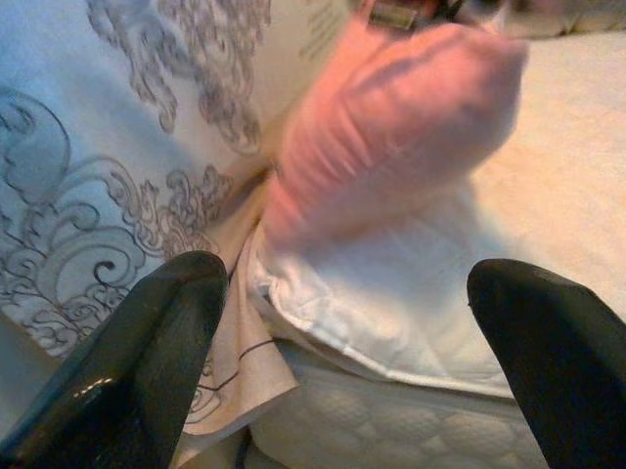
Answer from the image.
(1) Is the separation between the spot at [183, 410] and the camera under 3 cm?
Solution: No.
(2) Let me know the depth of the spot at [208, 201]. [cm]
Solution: 42.3 cm.
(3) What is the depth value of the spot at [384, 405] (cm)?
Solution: 40.9 cm.
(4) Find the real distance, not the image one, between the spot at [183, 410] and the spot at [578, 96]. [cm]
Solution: 80.3 cm.
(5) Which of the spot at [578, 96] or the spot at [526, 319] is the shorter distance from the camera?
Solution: The spot at [526, 319].
